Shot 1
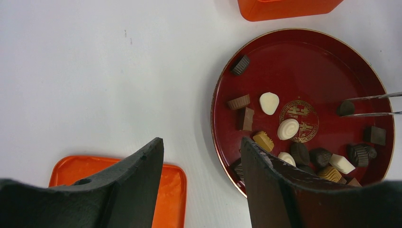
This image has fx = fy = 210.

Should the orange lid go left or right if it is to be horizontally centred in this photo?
right
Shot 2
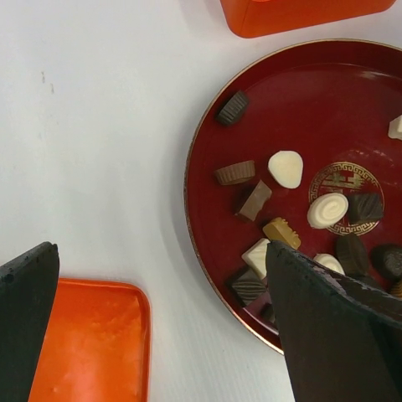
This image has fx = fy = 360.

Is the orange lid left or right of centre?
left
